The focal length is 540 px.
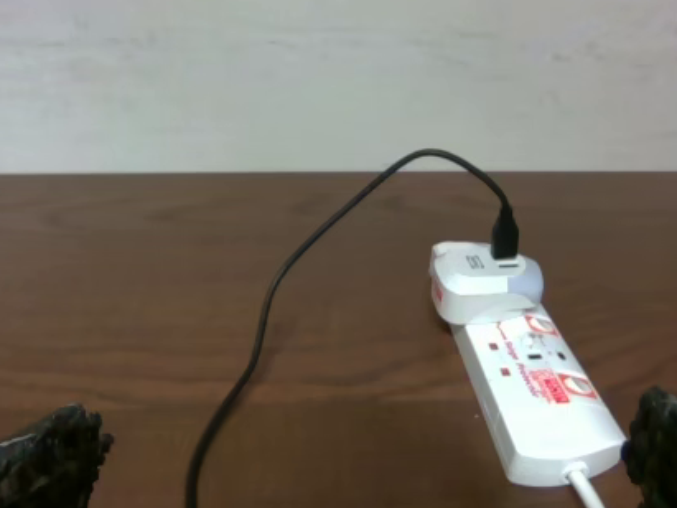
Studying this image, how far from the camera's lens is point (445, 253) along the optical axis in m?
0.356

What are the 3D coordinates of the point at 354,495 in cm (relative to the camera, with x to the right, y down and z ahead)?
(0.8, 11.9, 26.4)

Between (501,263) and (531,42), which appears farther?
(531,42)

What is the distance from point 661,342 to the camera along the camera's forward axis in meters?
0.368

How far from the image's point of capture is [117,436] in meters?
0.295

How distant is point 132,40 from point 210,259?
0.844 ft

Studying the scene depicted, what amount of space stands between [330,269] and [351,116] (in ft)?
0.740

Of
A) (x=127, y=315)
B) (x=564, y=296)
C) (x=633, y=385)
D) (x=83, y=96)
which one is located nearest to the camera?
(x=633, y=385)

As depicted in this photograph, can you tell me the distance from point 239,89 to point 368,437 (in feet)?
1.346

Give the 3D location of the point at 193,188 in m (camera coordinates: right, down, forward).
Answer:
(-0.155, -0.070, 0.577)

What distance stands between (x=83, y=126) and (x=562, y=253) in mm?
507

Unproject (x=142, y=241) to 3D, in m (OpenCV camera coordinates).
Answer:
(-0.174, -0.011, 0.477)

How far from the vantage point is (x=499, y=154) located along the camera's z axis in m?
0.629

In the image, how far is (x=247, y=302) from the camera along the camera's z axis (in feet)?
1.323

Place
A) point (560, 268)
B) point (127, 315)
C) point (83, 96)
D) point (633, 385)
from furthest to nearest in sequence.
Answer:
point (83, 96) > point (560, 268) > point (127, 315) > point (633, 385)

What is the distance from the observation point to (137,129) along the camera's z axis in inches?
23.11

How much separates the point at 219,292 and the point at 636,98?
0.519m

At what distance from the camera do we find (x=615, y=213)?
21.25 inches

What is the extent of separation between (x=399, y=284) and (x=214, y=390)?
0.554 ft

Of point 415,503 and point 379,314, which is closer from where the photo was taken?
point 415,503

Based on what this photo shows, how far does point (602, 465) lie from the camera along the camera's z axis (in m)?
0.263

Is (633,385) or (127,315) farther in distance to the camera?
(127,315)

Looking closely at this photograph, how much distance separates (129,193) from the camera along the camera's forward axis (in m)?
0.565
